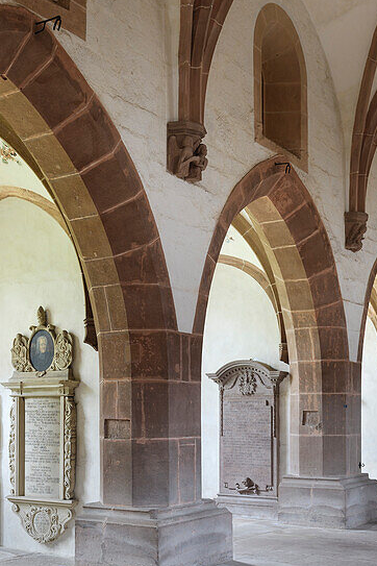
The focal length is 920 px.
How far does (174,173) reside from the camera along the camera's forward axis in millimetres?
7106

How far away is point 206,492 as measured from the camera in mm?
12180

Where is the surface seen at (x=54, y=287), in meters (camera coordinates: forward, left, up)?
(9.68, 1.42, -0.04)

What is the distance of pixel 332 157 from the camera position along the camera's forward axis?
10.2 metres

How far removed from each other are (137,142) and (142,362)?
5.36 feet

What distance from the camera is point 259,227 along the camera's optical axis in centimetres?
977

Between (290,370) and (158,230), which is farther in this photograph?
(290,370)

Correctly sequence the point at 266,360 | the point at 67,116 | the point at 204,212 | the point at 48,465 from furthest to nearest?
the point at 266,360 > the point at 48,465 > the point at 204,212 > the point at 67,116

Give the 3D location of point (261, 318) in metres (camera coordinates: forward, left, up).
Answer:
(11.72, -0.93, -0.45)

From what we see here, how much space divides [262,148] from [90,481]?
3.67 metres

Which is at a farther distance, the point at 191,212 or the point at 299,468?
the point at 299,468

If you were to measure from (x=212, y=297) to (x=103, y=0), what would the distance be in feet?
20.6

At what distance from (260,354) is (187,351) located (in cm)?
453

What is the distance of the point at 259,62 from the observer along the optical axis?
8682 millimetres

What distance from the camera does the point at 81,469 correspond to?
363 inches

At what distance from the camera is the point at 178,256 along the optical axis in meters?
7.09

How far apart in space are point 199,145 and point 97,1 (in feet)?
4.48

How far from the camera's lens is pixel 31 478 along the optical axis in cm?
953

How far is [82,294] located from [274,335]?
3.10 m

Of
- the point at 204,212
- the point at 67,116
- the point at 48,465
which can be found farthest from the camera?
the point at 48,465

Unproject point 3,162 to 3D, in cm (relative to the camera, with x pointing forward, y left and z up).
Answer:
(961, 195, 127)

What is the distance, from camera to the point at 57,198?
22.4ft

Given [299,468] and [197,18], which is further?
[299,468]
